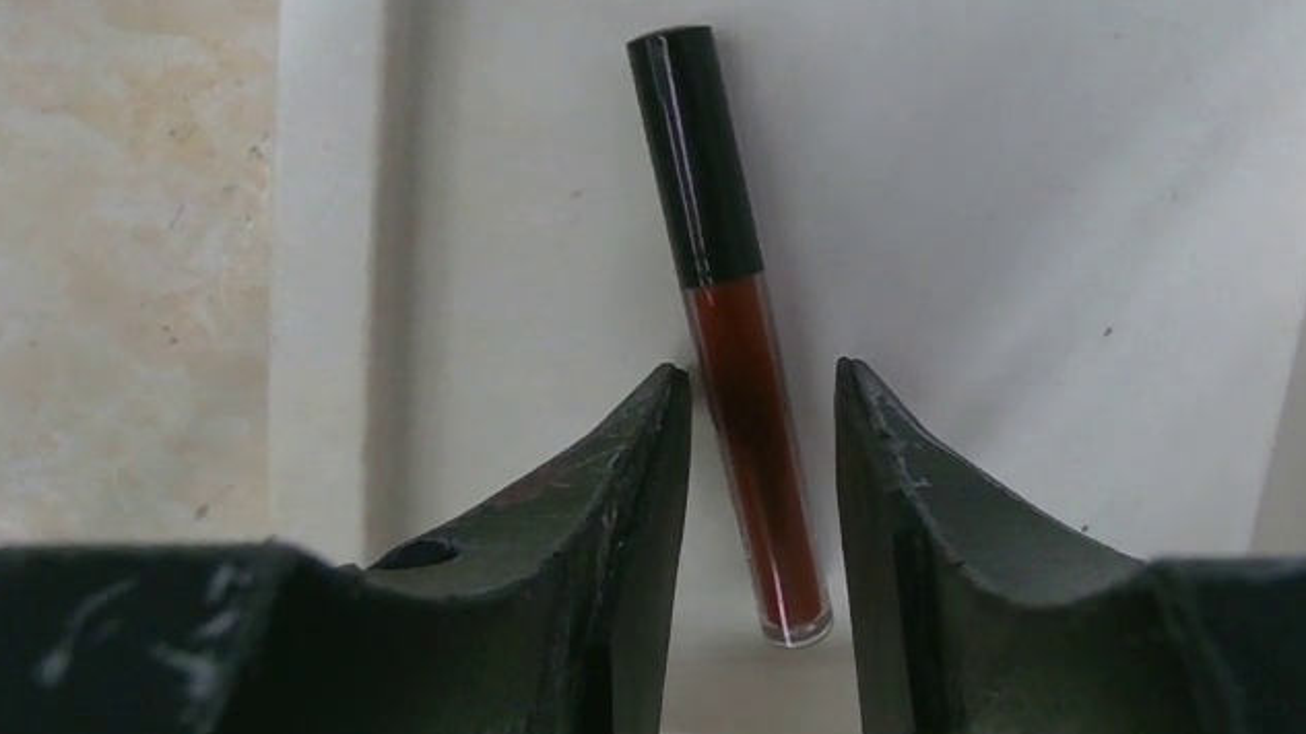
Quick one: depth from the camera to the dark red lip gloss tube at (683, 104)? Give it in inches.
5.3 in.
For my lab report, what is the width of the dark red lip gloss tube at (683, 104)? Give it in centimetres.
1.2 cm.
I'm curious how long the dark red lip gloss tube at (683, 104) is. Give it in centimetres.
10.4 cm.
